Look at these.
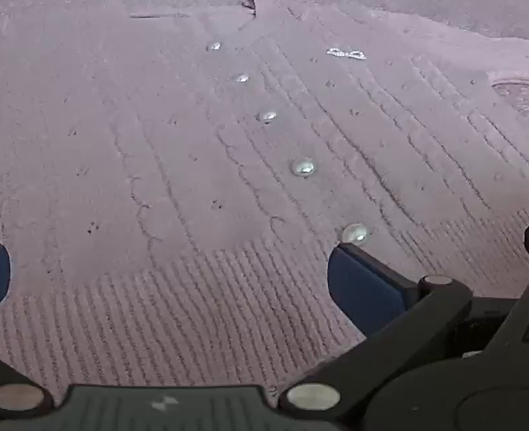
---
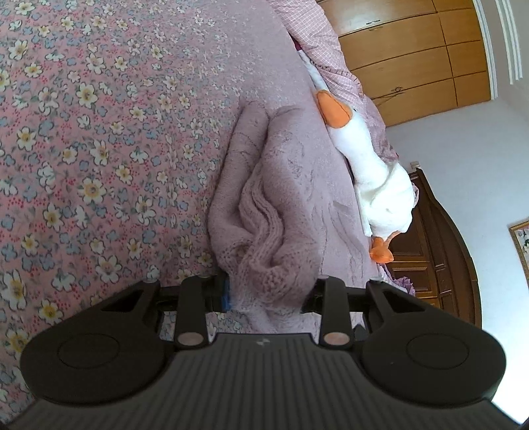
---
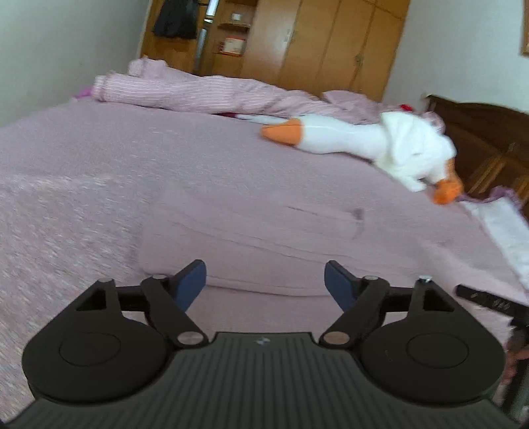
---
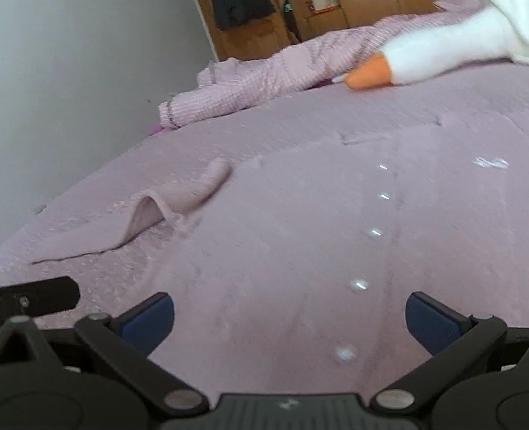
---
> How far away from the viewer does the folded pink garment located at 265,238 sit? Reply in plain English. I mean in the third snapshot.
The distance between the lens and the folded pink garment located at 265,238 is 33.2 cm.
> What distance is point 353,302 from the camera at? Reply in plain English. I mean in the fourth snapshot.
The distance between the lens and point 353,302 is 23.7 cm.
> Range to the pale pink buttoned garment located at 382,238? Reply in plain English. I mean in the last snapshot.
From where the picture was taken, the pale pink buttoned garment located at 382,238 is about 28.8 cm away.
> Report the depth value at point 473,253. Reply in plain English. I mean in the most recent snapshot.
The estimated depth of point 473,253 from the camera is 23.0 cm.
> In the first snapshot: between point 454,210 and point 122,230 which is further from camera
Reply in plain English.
From the camera's viewpoint, the farther of point 454,210 and point 122,230 is point 454,210.
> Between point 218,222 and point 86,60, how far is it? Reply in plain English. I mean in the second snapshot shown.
Going straight from point 86,60 to point 218,222 covers 11.9 cm.
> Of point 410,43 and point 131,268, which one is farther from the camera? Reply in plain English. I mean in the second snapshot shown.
Between point 410,43 and point 131,268, the one that lies farther from the camera is point 410,43.
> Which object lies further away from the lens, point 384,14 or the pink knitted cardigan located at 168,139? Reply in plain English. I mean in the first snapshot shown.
Comparing how far point 384,14 and the pink knitted cardigan located at 168,139 are from the camera, the farther is point 384,14.
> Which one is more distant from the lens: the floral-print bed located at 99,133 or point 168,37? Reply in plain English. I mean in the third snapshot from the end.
Of the floral-print bed located at 99,133 and point 168,37, the one farther from the camera is point 168,37.
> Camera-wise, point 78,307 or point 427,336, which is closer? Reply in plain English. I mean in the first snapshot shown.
Between point 78,307 and point 427,336, the lens is nearest to point 427,336.
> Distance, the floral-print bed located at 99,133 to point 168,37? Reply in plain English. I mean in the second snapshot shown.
The distance separating the floral-print bed located at 99,133 and point 168,37 is roughly 10.8 cm.
